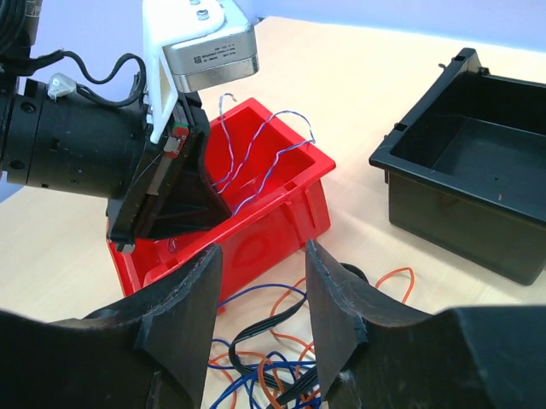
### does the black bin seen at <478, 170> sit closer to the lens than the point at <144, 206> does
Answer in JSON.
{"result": false}

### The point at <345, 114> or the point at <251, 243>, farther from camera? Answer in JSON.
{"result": "point at <345, 114>"}

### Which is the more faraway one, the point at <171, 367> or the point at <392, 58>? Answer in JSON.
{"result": "point at <392, 58>"}

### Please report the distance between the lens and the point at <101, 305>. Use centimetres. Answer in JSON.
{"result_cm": 29.8}

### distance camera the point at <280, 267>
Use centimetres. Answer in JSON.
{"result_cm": 27.4}

